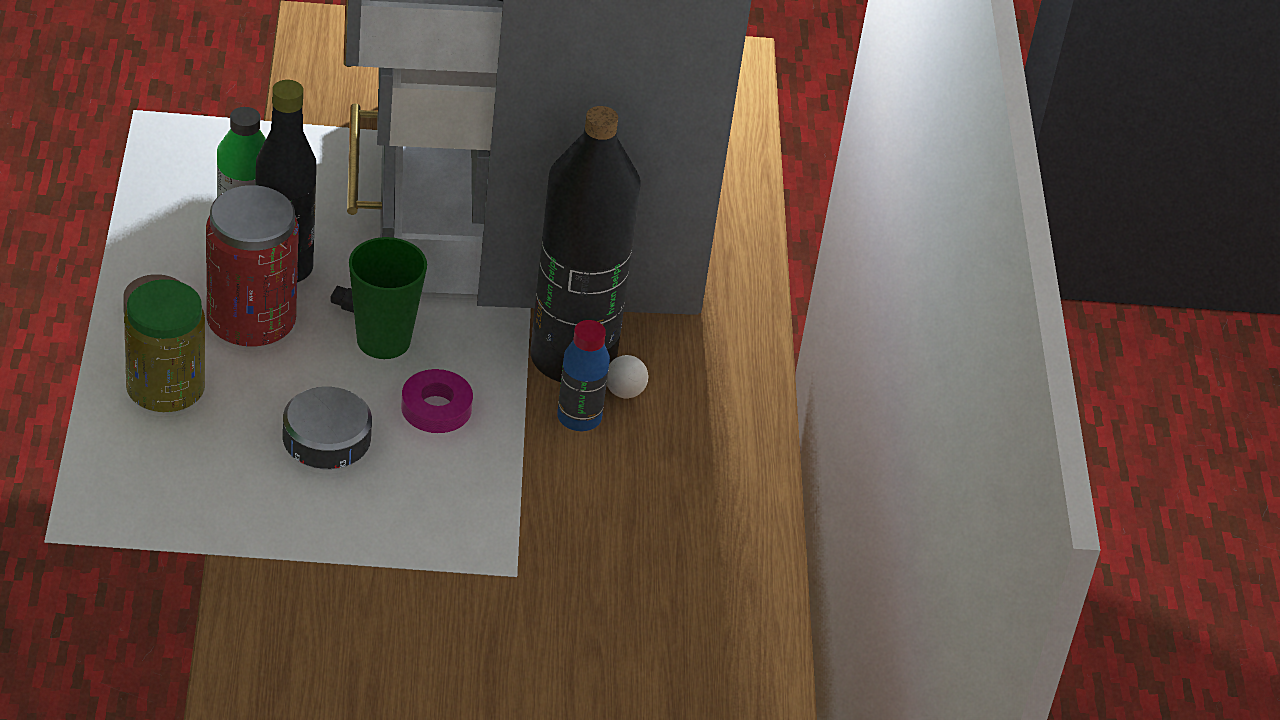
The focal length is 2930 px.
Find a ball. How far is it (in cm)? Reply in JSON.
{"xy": [627, 376], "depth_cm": 288.5}
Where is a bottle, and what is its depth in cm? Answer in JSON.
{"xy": [585, 242], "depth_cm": 278.9}
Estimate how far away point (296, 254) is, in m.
2.868
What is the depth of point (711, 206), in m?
2.909
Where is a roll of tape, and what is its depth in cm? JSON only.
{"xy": [434, 414], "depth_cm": 284.5}
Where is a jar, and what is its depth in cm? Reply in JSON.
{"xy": [251, 266], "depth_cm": 283.0}
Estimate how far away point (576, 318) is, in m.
2.859
